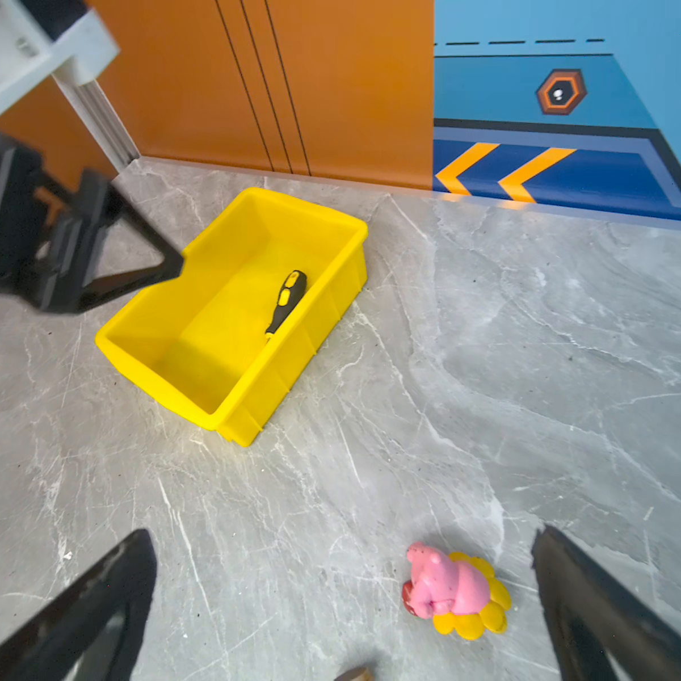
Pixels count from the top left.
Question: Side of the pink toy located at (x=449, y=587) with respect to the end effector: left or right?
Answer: Easy: right.

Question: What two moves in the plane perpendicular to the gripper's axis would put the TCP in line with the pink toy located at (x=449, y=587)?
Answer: You'd move 6.9 cm right and 16.0 cm down.

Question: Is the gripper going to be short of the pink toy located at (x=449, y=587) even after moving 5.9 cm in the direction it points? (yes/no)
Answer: yes

